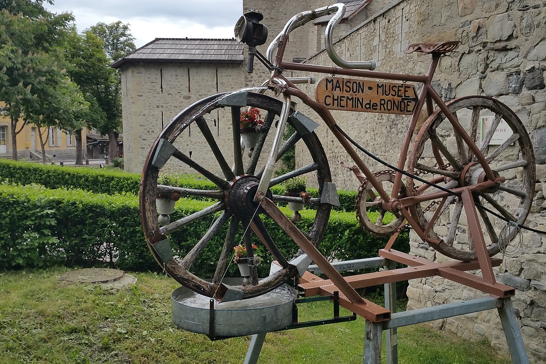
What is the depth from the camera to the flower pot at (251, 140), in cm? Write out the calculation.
Edges: (246, 128), (250, 157)
Real size parallel to the image plane ≈ 14.3 cm
Size in the image = sqrt((250 - 246)^2 + (157 - 128)^2) = 29 px
Focal length ≈ 480 px
Distance = focal length * real size / size in the image = 480 * 14.3 / 29 = 236.7 cm
